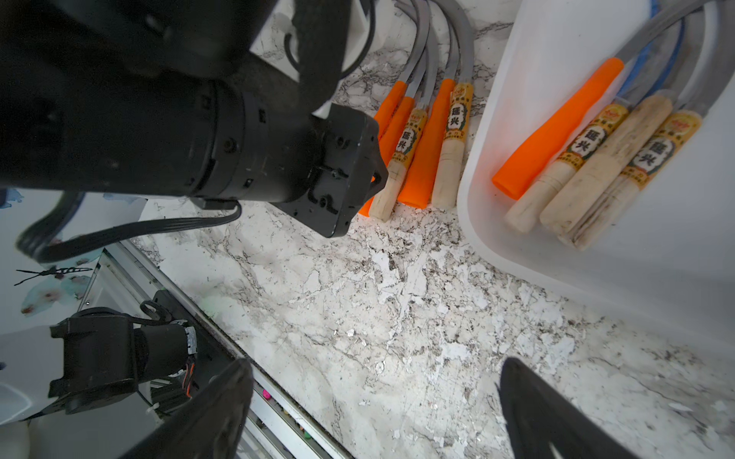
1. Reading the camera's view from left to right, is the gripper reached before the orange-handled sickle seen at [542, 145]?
yes
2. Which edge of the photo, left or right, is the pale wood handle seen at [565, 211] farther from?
left
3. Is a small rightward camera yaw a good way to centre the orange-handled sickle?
yes
